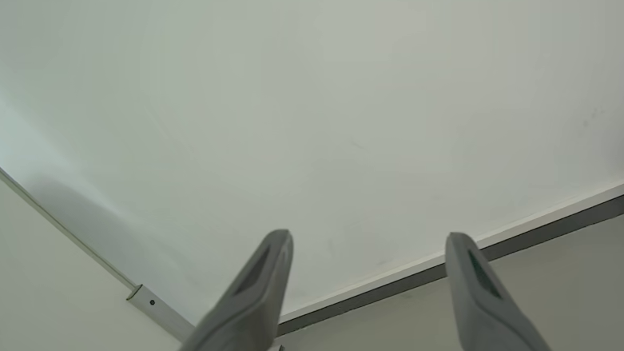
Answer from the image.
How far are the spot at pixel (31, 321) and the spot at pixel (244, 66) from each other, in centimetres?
60.0

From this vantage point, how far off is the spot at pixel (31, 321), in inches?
29.8

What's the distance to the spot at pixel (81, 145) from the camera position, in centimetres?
93.2

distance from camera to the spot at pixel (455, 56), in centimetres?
60.9

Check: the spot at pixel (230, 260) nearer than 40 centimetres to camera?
no

